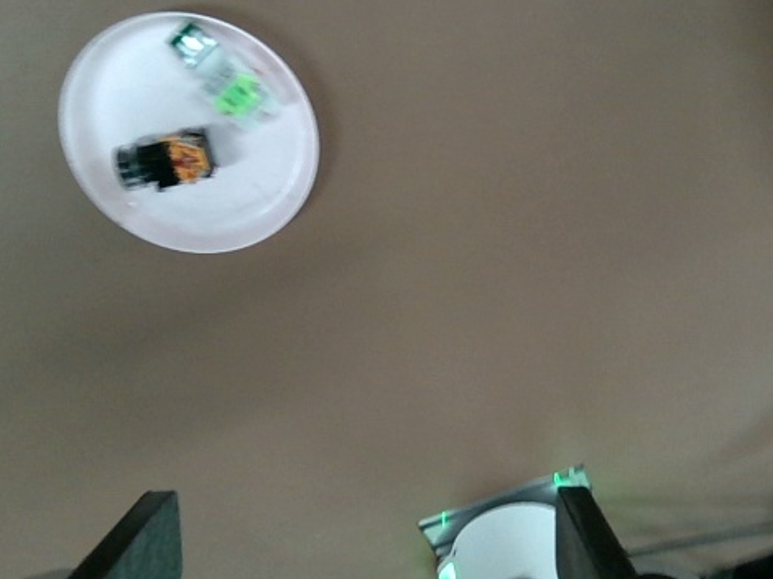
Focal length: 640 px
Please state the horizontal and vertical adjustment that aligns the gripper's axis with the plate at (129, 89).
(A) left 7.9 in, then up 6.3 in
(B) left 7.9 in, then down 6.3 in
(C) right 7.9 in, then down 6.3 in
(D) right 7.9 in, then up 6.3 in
A
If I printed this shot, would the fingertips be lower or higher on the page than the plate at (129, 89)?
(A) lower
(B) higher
A
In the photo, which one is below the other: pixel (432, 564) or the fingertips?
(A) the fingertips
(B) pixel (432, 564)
B
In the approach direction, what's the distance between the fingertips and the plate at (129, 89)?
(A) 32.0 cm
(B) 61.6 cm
A
